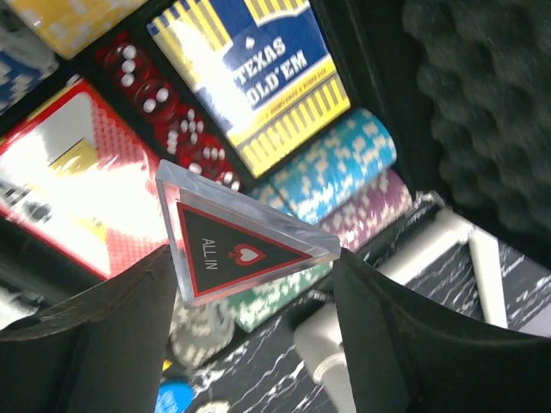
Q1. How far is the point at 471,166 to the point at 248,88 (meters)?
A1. The distance of the point at 471,166 from the point at 248,88 is about 0.136 meters.

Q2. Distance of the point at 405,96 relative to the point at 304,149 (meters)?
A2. The actual distance between the point at 304,149 and the point at 405,96 is close to 0.059 meters.

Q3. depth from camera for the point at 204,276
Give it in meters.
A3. The camera's distance to the point at 204,276 comes out to 0.142 meters.

